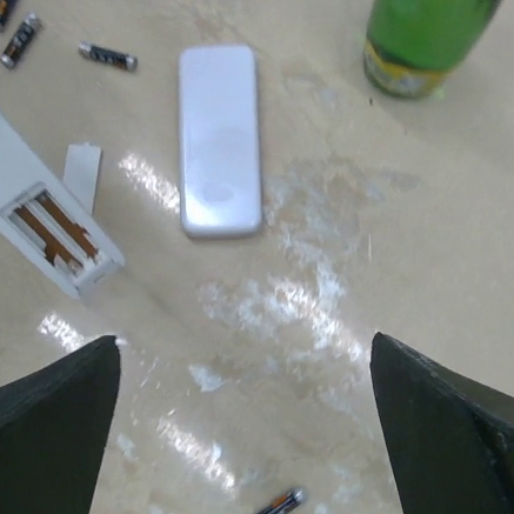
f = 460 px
Question: How far away along the pointing direction is the white remote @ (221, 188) from the gripper fingertips (inches)?
Answer: 6.4 inches.

Question: If the jaws kept going straight ahead, would they pass within 2 inches of the white remote?
Answer: No.

Question: With 5.7 inches more along my pointing direction, would I still be short of the green bottle?
Answer: Yes.

Question: What is the separation between the fingertips and the battery @ (292, 499) (inches)?
Answer: 7.3 inches.

Question: Test item: indicate whether the green bottle is located left or right of the gripper.
Answer: Right.

